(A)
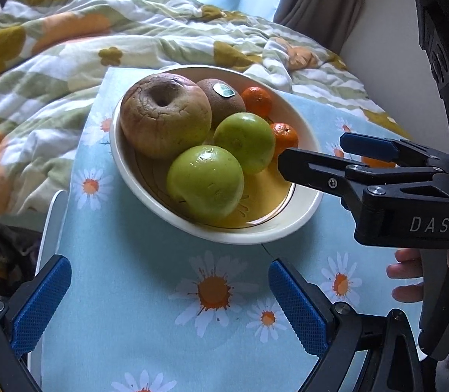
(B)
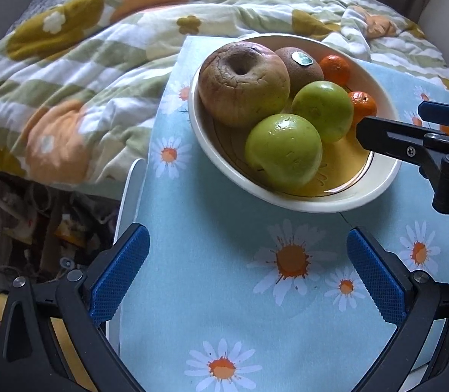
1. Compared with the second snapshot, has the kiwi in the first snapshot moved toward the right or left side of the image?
left
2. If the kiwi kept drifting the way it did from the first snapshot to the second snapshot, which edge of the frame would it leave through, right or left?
right
